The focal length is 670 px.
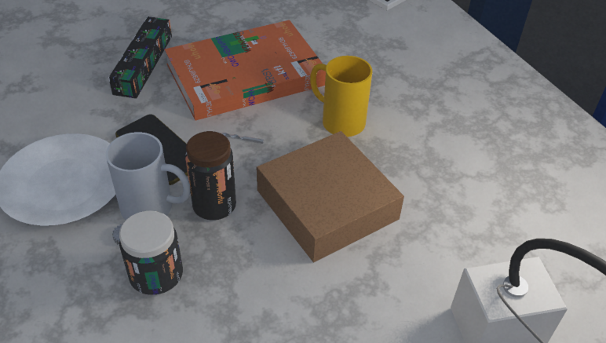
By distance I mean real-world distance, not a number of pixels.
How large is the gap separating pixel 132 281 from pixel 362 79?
484 millimetres

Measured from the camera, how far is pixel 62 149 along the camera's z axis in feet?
3.415

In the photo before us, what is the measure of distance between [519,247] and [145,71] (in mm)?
707

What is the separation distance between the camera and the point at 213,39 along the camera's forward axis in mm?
1214

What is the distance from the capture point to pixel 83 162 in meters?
1.032

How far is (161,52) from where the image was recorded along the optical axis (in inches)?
48.34

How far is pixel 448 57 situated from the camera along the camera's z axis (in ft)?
4.101

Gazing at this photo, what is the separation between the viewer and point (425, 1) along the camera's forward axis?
138.0cm

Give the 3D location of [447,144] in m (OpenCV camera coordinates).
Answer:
(0.235, -0.045, 1.088)

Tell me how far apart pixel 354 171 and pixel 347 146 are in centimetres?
5.3

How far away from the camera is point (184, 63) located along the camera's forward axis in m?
1.162

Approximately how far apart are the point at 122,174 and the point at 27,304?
0.680 ft

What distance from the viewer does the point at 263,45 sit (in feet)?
3.953

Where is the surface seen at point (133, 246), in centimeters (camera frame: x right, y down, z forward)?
(-20.7, 9.2, 80.9)

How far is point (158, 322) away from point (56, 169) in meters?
0.325

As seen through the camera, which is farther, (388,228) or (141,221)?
(388,228)

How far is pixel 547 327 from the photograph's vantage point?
0.797 m

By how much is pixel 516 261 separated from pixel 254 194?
397 millimetres

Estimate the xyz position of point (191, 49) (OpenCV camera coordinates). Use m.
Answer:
(-0.199, -0.220, 1.193)
